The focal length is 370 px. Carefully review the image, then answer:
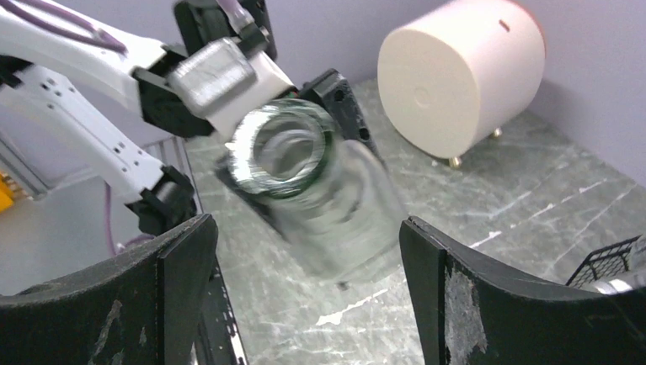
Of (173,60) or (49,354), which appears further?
(173,60)

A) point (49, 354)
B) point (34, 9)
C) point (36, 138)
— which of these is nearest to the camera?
point (49, 354)

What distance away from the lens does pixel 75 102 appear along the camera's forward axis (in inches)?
17.40

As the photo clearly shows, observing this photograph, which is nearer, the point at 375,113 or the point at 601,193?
the point at 601,193

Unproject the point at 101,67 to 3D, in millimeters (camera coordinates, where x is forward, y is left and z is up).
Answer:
(333, 205, 106)

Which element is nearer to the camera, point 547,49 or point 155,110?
point 155,110

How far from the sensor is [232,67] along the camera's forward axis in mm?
218

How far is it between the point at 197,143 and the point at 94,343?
0.785 m

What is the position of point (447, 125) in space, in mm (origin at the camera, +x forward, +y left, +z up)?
(615, -210, 96)

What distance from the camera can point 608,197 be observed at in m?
0.614

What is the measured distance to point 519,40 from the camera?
55.8cm

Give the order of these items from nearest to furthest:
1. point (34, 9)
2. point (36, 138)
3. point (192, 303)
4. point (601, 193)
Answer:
point (192, 303) < point (34, 9) < point (601, 193) < point (36, 138)

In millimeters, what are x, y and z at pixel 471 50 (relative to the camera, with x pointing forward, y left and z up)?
(527, -216, 192)

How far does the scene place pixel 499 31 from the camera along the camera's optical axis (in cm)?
55.1

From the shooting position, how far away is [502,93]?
1.840 feet

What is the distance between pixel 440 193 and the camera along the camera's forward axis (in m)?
0.652

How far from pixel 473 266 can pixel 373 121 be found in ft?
2.416

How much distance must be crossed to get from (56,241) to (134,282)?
28.32 inches

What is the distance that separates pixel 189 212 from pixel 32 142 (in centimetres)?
37.7

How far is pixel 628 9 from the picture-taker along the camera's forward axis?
55.4 centimetres

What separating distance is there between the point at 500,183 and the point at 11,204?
0.947m

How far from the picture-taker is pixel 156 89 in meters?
0.324

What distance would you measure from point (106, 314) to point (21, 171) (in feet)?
2.694
